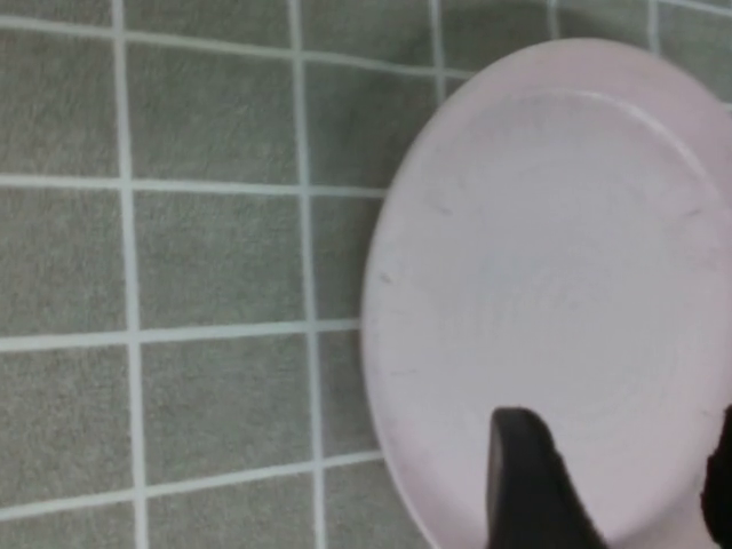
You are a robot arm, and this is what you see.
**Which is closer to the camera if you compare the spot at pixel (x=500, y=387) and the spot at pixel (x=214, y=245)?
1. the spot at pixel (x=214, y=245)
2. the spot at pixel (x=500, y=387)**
1. the spot at pixel (x=214, y=245)

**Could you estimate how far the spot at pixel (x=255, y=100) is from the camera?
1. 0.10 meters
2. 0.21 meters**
2. 0.21 meters

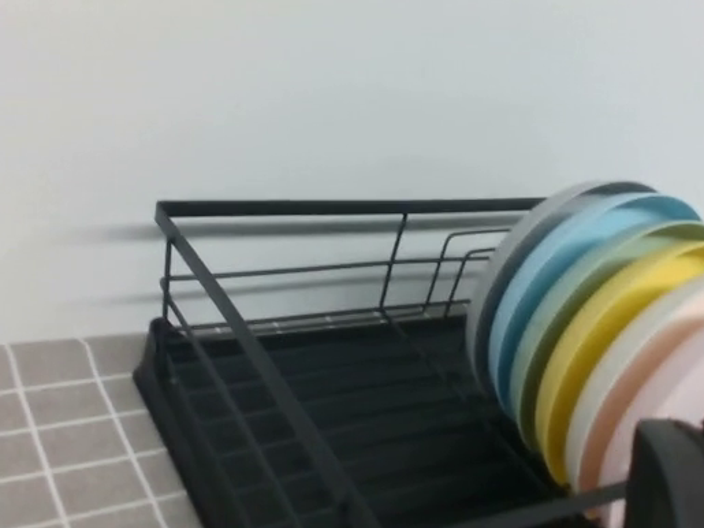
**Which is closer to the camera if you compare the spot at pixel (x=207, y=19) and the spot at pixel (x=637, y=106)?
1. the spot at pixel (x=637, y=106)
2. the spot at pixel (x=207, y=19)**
2. the spot at pixel (x=207, y=19)

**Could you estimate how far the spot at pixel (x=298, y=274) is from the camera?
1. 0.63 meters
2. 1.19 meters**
1. 0.63 meters

